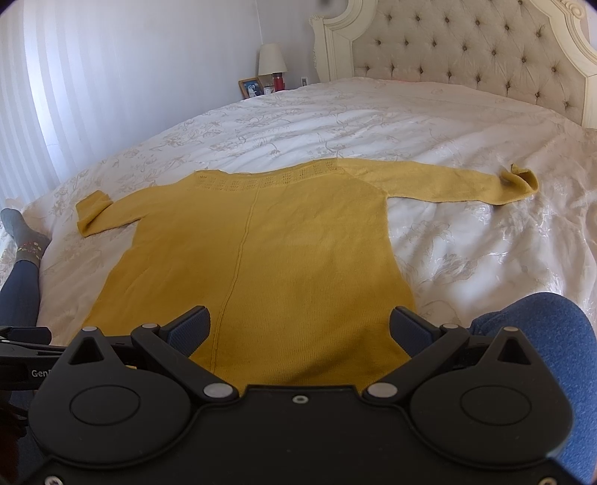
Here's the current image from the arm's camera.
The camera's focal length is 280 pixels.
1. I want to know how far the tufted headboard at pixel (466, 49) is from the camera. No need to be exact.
Roughly 89 centimetres.
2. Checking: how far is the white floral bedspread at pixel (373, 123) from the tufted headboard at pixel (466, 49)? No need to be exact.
~87 centimetres
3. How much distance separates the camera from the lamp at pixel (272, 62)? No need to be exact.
About 157 centimetres.
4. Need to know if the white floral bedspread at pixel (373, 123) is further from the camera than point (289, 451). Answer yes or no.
yes
